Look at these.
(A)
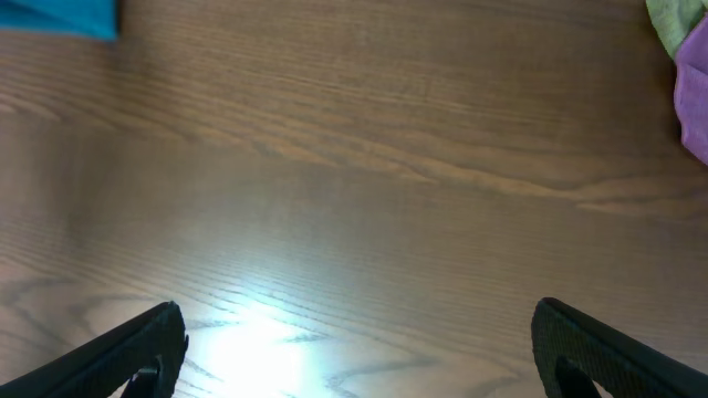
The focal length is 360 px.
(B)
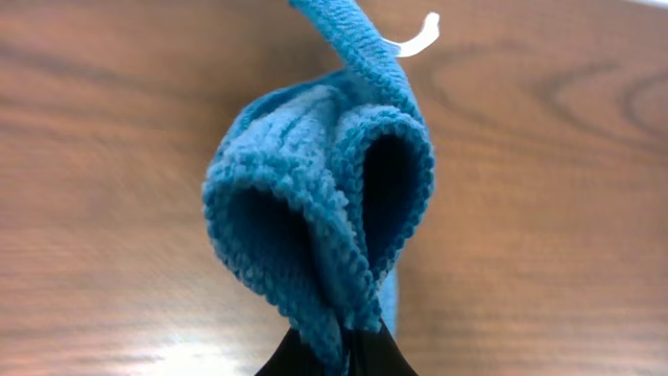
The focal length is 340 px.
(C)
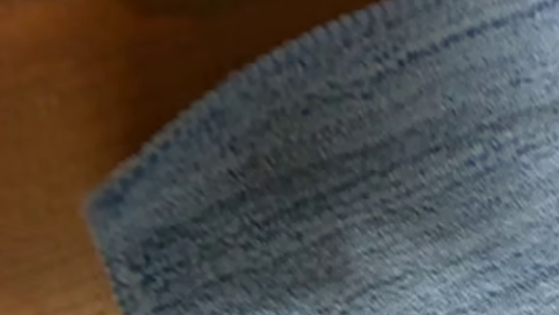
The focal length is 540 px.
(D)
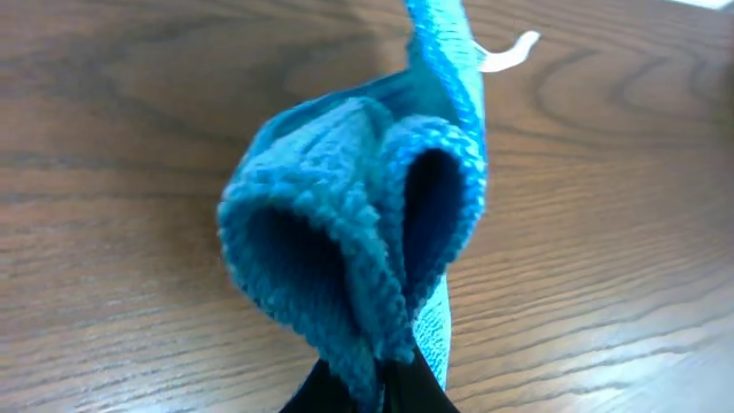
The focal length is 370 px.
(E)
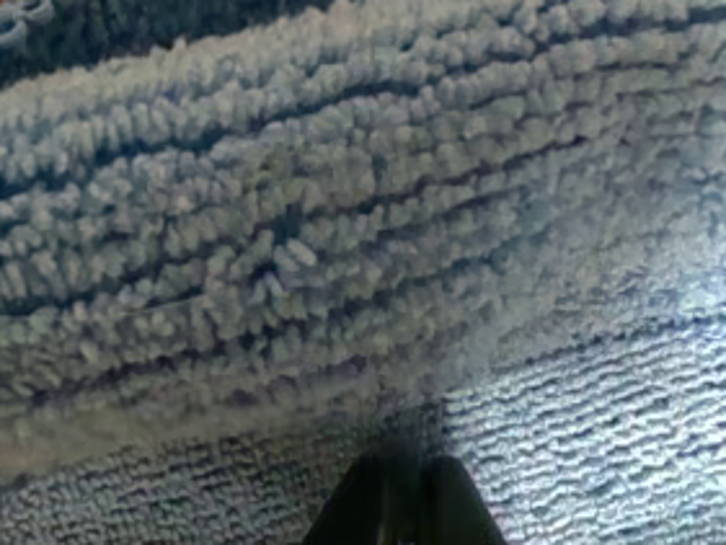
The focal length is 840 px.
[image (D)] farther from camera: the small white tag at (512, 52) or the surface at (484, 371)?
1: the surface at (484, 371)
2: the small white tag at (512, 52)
2: the small white tag at (512, 52)
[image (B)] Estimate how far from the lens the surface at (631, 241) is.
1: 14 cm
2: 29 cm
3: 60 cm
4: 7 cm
2: 29 cm
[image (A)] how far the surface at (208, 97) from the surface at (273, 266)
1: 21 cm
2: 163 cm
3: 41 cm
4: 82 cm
1: 21 cm
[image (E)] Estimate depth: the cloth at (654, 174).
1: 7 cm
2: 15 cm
1: 7 cm
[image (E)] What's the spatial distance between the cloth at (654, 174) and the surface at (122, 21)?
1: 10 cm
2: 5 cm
2: 5 cm
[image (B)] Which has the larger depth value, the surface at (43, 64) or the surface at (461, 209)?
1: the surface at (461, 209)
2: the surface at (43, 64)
1: the surface at (461, 209)
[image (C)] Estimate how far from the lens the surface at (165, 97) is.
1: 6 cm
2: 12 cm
2: 12 cm
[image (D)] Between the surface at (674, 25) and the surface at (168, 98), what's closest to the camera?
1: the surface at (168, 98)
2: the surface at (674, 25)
1: the surface at (168, 98)
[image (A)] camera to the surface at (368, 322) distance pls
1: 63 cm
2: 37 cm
2: 37 cm
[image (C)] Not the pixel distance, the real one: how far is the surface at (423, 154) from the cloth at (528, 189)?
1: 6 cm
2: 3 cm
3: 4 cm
2: 3 cm
